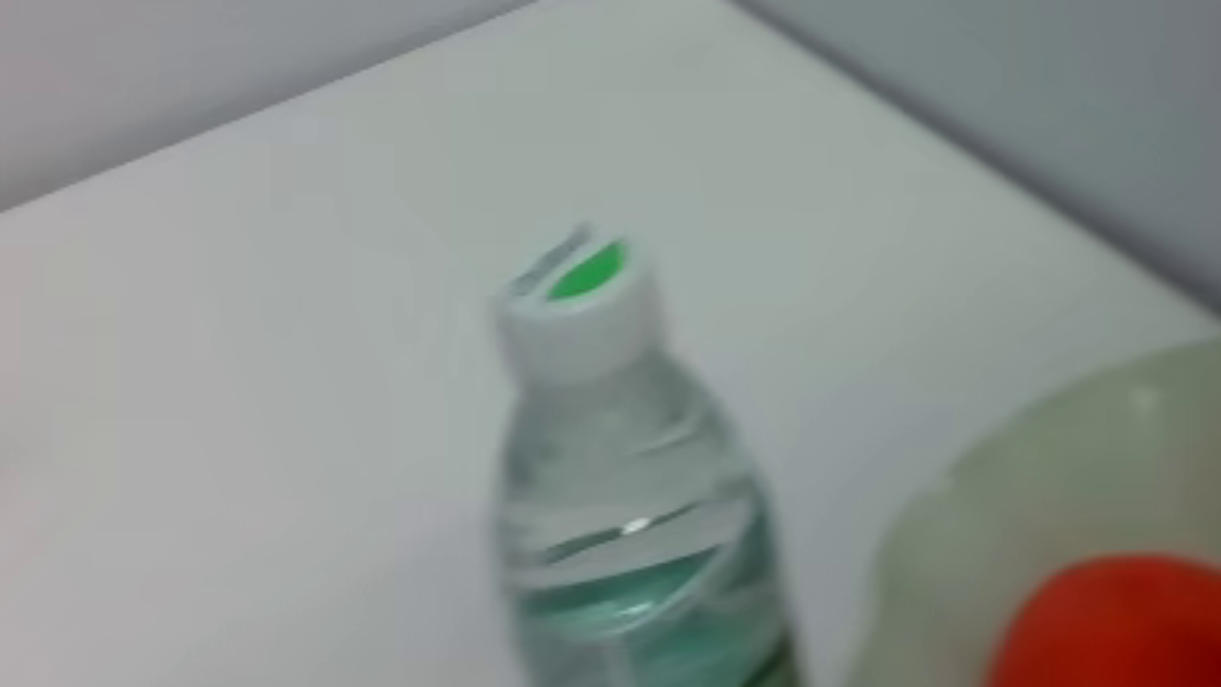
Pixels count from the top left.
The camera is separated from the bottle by 37.6 cm.
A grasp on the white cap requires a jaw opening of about 3.0 cm.
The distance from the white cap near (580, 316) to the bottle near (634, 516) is 4.6 cm.
